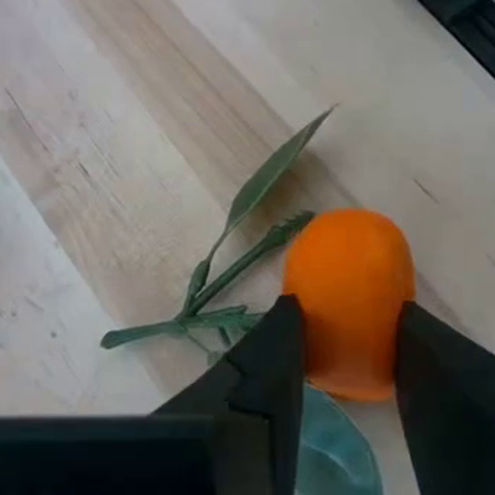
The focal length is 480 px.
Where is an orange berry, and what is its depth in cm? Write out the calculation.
Position in the image: (349, 277)
Edge pixels: (340, 395), (354, 210)
Span in pixels = √((354 − 340)² + (395 − 210)²) = 186 px
Real span ≈ 4.1 cm
Distance = focal length × real span / span in pixels = 480 × 4.1 / 186 = 10.6 cm
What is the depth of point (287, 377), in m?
0.071
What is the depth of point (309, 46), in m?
0.156
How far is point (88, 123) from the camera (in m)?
0.146
